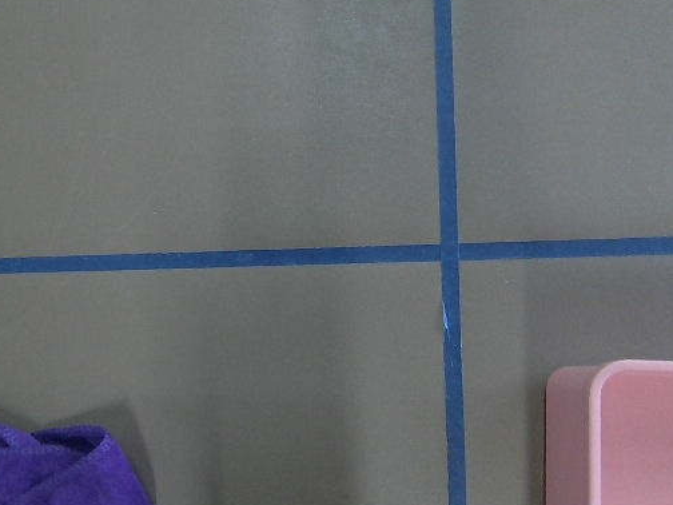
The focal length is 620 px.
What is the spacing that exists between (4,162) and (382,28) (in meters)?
0.253

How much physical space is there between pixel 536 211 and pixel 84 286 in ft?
0.904

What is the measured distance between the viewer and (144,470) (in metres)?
0.364

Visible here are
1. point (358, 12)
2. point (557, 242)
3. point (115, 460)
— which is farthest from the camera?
point (358, 12)

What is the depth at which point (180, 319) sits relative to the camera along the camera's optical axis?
0.371 meters

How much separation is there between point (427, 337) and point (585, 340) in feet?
0.286

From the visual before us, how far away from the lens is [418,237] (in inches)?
14.40

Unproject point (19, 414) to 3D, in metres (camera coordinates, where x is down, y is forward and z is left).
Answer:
(0.102, 0.374, 0.199)

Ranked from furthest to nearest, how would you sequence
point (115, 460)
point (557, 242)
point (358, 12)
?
point (358, 12) > point (557, 242) > point (115, 460)

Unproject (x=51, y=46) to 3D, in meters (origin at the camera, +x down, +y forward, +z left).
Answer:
(-0.134, 0.396, 0.185)

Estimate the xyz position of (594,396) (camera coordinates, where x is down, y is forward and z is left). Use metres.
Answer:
(0.058, 0.251, -0.103)

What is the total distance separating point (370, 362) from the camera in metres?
0.360

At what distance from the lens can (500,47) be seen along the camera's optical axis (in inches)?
14.77

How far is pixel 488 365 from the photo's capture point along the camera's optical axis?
35.5cm

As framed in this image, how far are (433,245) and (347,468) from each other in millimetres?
139

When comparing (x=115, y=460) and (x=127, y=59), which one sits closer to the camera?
(x=115, y=460)

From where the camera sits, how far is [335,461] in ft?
1.163

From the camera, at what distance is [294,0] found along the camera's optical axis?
38.8cm

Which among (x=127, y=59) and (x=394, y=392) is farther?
(x=127, y=59)

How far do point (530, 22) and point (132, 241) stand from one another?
273mm

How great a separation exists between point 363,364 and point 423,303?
5.0 centimetres

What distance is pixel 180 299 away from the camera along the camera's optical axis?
37.2 centimetres
